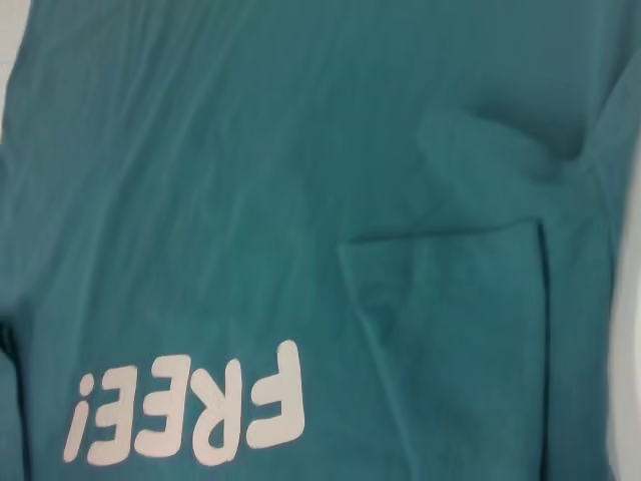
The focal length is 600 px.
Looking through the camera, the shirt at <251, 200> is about 35 cm away.
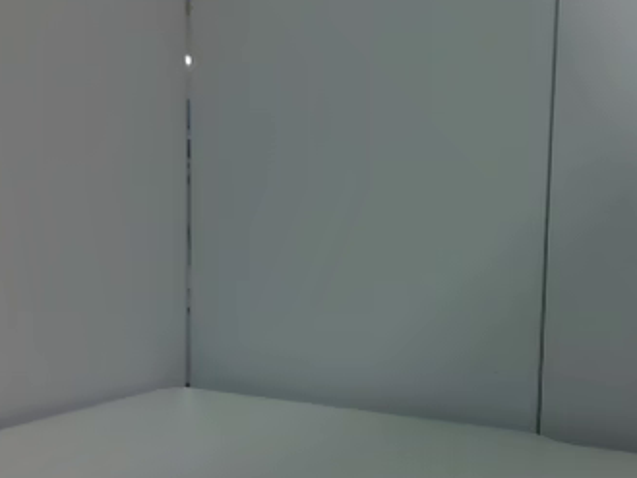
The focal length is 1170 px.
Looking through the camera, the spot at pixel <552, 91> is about 100 cm away.
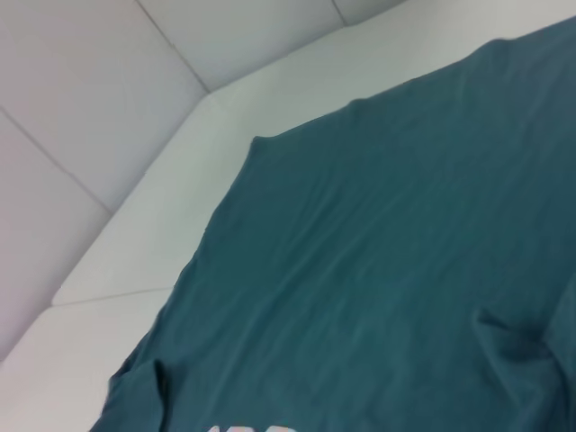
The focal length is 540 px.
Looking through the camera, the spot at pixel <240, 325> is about 53 cm away.
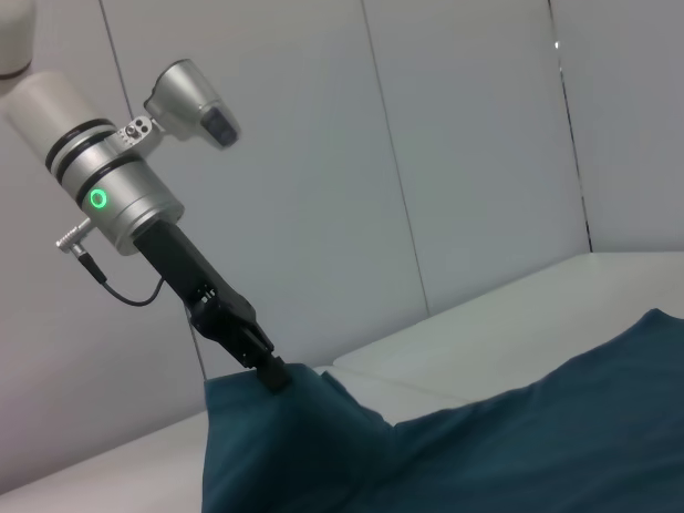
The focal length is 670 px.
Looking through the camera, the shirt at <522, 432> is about 61 cm away.
